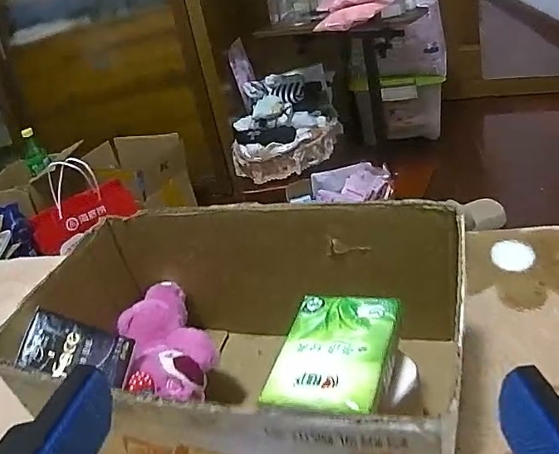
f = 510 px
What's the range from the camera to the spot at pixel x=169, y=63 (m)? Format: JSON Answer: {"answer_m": 1.38}
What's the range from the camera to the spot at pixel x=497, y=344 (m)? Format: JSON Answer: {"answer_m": 0.31}
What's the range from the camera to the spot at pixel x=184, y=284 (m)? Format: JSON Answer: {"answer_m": 0.36}
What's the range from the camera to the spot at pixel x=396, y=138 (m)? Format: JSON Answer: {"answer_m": 1.60}
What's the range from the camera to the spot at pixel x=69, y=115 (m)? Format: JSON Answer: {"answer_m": 1.53}
